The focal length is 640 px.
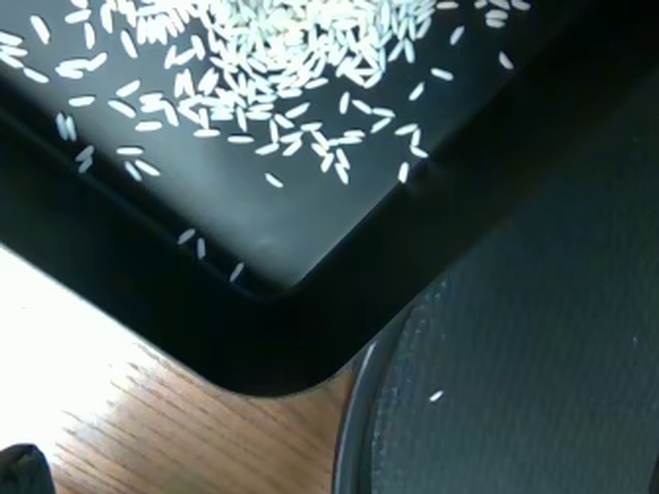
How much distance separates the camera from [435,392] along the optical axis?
22.6cm

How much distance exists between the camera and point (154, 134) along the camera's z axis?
179 millimetres

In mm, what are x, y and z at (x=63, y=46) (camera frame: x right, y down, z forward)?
(-68, -52, 167)

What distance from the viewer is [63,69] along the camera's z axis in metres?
0.169

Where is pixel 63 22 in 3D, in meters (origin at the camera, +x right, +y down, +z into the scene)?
(-0.067, -0.057, 0.165)

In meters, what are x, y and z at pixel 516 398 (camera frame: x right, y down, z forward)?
(0.069, 0.056, 0.232)

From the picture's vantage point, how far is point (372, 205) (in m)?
0.195

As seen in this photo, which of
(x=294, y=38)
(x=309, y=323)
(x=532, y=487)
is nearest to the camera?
(x=294, y=38)

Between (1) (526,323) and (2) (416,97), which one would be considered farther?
(1) (526,323)

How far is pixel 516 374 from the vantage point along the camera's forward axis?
227 mm

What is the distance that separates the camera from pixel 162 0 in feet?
0.542

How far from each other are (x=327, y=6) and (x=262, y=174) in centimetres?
5.0

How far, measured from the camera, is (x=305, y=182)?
0.189 m

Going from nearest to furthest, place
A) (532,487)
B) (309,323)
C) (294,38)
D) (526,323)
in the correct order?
1. (294,38)
2. (309,323)
3. (526,323)
4. (532,487)

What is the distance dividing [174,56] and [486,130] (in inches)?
3.53

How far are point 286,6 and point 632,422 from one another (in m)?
0.200

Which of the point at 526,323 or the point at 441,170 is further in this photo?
the point at 526,323

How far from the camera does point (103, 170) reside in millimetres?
181

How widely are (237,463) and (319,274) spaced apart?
0.275 feet

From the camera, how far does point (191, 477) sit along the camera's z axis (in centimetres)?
23.4

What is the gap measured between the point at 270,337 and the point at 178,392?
5.1cm

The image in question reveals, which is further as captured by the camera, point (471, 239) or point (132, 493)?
point (132, 493)

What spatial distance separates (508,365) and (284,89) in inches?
4.87
